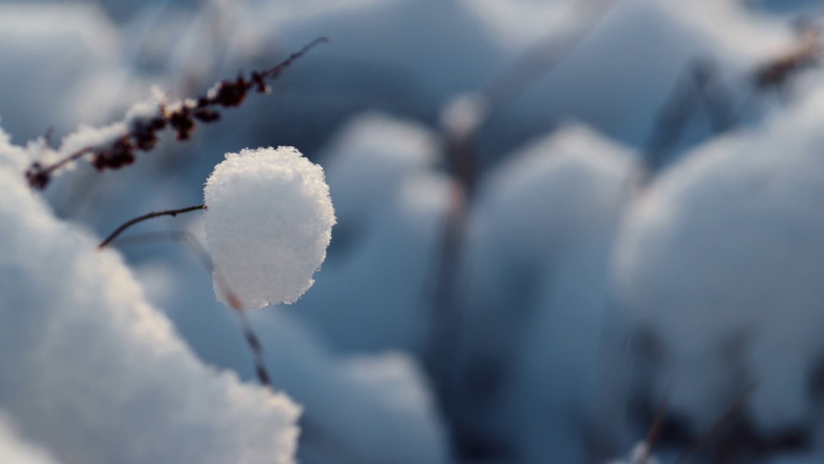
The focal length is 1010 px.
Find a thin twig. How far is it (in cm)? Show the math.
Position in the image: (171, 119)
Edges: (31, 183), (327, 40)
Span in pixels = √((327 - 31)² + (183 - 40)²) = 329 px
Physical span ≈ 6.6 cm
Depth = focal length · physical span / span in pixels = 1010 · 6.6 / 329 = 20.3 cm
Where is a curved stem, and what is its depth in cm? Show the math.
Position in the image: (145, 218)
Edges: (97, 245), (205, 205)
Span in pixels = √((205 - 97)² + (245 - 205)²) = 115 px
Physical span ≈ 2.3 cm
Depth = focal length · physical span / span in pixels = 1010 · 2.3 / 115 = 20.2 cm
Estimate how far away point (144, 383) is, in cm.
19.4
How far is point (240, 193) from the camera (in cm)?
17.5
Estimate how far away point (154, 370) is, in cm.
19.6
